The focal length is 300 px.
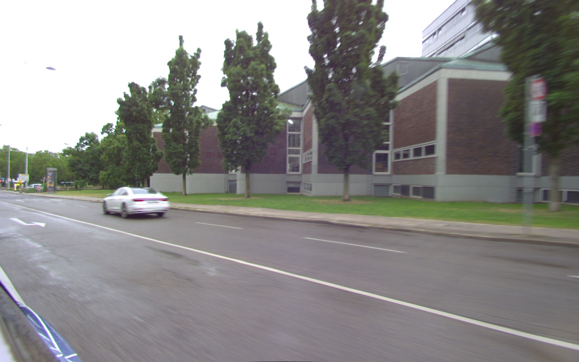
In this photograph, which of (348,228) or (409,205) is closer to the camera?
(348,228)

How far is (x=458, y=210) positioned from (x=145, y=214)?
14626mm

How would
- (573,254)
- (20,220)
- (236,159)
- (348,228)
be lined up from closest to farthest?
(573,254) → (348,228) → (20,220) → (236,159)

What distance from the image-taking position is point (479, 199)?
19708 millimetres

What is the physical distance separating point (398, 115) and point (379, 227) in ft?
57.2

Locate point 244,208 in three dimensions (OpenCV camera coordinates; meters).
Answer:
(-2.57, 1.75, 19.26)

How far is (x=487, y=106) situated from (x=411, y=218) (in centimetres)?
1240

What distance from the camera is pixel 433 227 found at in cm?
1048

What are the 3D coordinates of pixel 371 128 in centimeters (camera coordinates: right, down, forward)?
(533, -308, 1842)

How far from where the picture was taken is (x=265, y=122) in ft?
90.8

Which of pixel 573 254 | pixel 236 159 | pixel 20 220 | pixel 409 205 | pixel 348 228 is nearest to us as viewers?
pixel 573 254

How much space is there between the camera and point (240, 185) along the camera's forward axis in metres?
32.6

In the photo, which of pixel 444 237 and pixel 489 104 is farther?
pixel 489 104

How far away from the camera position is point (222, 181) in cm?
3949

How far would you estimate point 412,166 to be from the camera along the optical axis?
916 inches

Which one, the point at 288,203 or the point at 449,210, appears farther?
the point at 288,203

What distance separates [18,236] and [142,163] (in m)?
31.2

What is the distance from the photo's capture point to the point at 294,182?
109 feet

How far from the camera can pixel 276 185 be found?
32.9 metres

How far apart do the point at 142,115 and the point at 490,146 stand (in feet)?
127

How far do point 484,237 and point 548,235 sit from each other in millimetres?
1681

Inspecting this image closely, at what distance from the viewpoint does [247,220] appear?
14161 mm

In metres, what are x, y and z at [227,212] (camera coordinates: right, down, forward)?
(-3.22, 1.78, 16.80)
